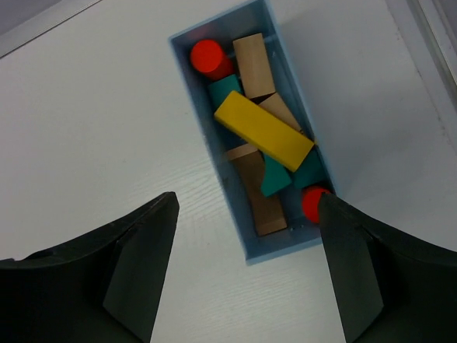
From the hand's current position, the red cylinder seen at x=210, y=60 is to the left.
Relative to the camera, the light-blue bin seen at x=251, y=18 sits at a depth of 8.7 in.
With respect to the gripper tips, the lateral displacement of the light-blue bin seen at x=251, y=18 is 0.1 in to the right.
From the end effector fingertips to the teal block seen at x=277, y=179 it is 3.8 in.
